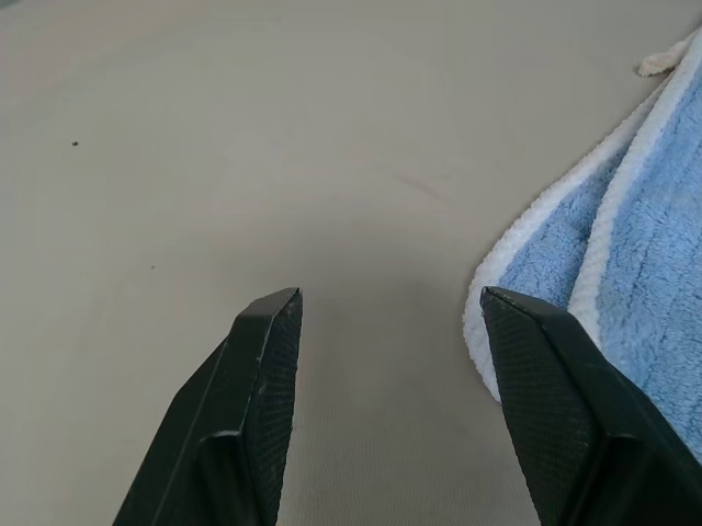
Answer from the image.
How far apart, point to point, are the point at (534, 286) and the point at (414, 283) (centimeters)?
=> 4.1 centimeters
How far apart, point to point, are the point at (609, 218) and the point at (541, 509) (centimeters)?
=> 11.7 centimeters
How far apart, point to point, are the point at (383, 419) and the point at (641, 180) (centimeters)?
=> 13.1 centimeters
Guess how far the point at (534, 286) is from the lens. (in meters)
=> 0.149 meters
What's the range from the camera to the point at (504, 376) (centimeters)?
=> 9.2 centimeters
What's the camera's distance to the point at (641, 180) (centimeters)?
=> 16.1 centimeters
